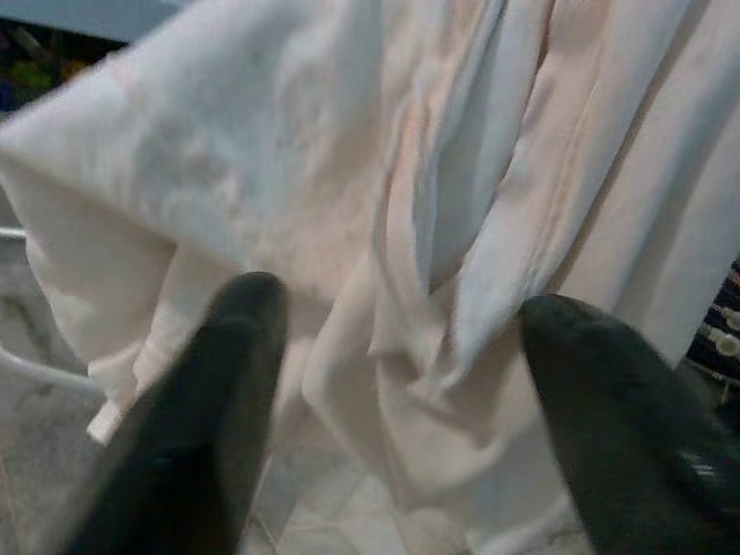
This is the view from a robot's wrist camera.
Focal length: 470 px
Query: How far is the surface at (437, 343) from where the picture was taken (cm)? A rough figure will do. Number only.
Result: 10
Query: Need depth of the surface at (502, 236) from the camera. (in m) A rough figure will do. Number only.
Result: 0.10
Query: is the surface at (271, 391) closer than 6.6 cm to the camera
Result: no
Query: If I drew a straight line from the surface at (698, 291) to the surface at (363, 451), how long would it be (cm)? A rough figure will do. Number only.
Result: 10
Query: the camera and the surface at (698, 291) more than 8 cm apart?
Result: yes
